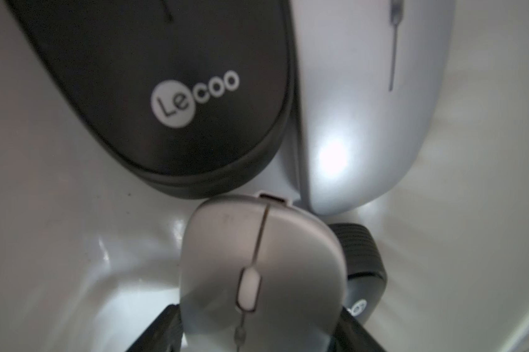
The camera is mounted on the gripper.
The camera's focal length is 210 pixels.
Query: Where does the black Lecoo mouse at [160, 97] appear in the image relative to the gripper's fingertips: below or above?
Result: Above
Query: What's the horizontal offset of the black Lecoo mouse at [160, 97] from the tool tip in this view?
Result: Left 0.021 metres
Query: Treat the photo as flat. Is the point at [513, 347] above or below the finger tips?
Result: Below
